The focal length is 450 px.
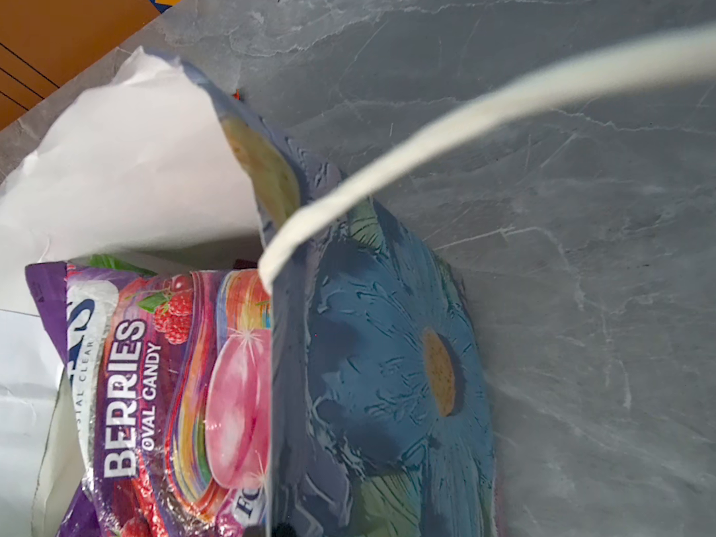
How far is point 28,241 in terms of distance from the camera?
0.177m

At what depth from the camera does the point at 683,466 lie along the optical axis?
0.943 feet

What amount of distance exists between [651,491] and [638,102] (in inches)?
9.18

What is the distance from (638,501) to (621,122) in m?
0.227

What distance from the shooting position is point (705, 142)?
33.2 centimetres

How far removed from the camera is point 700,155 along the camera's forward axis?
0.331 m

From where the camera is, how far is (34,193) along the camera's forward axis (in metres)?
0.160

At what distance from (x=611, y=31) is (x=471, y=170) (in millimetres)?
126

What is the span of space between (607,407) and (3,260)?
0.347 m

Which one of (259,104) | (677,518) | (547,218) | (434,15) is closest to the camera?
(677,518)

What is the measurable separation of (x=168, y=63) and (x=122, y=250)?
9.7 centimetres

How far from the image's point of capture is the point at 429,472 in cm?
16.2

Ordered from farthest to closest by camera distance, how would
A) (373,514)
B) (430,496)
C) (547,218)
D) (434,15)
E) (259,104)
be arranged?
(259,104) → (434,15) → (547,218) → (430,496) → (373,514)

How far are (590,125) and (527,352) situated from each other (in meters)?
0.156

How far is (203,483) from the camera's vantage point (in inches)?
5.40

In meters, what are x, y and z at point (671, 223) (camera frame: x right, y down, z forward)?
(0.188, -0.025, 0.324)

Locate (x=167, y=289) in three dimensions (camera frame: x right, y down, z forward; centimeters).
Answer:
(-7.4, 0.7, 16.1)

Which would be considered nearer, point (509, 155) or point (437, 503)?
point (437, 503)

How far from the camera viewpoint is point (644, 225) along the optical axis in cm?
32.8

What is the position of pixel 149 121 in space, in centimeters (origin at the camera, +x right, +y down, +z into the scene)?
(-7.0, -4.6, 14.1)

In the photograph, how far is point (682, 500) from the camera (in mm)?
283

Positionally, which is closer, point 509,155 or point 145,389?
point 145,389

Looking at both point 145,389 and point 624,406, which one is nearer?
point 145,389
